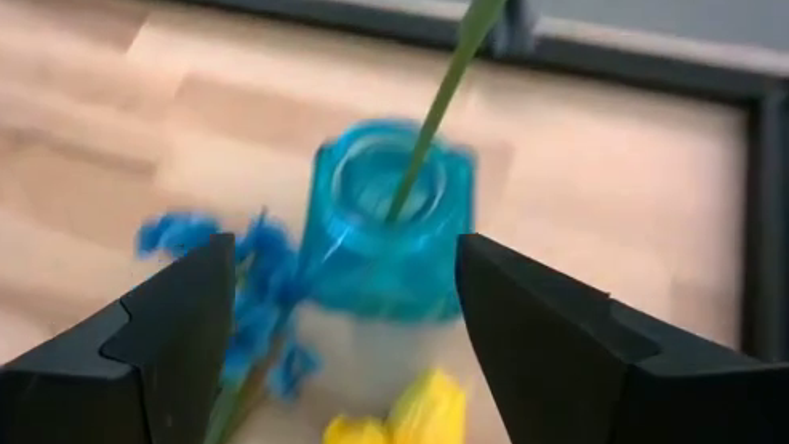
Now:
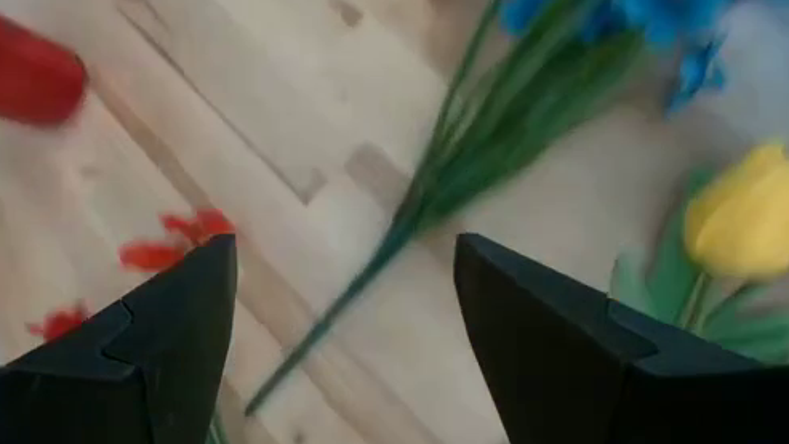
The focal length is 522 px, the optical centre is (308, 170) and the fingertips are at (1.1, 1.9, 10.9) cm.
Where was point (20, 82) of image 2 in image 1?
out of view
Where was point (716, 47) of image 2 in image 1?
[294, 345]
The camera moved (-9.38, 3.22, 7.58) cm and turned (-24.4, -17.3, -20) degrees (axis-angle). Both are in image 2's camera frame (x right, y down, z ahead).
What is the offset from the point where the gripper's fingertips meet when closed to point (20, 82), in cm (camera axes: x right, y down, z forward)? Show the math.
Same point in image 1: out of view, so can't triangulate
Depth by eye ~ 25.7 cm
Right of the camera = (x - centre x) * depth / focal length = (20 - 308) * 25.7 / 522 = -14.2 cm
Down from the camera = (y - centre y) * depth / focal length = (82 - 170) * 25.7 / 522 = -4.3 cm
From the fingertips = (right, down, depth) - fingertips = (-14.2, -4.3, 25.7) - (1.1, 1.9, 10.9) = (-15.3, -6.2, 14.8) cm
Between the fingers? no
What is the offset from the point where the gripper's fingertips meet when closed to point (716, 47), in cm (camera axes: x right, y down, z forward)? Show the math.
Same point in image 1: (294, 345)
Lens distortion: small
With the camera's turn undone = (294, 345) rotated by (24.4, 17.3, 20) degrees = (431, 133)
Disparity in x = 431 - 716 = -285 px
Pixels from centre = 431 - 308 = 123 px
Depth = (focal length * move right - pixels from centre * move ahead) / disparity = (522 * (-9.38) - 123 * 7.58) / (-285) = (-4896.36 - 932.34) / (-285) = -5828.7 / (-285) = 20.5 cm
Right of the camera ~ 16.3 cm
Down from the camera ~ -4.9 cm
From the fingertips = (right, down, depth) - fingertips = (16.3, -4.9, 20.5) - (1.1, 1.9, 10.9) = (15.2, -6.8, 9.6) cm
Between the fingers? no
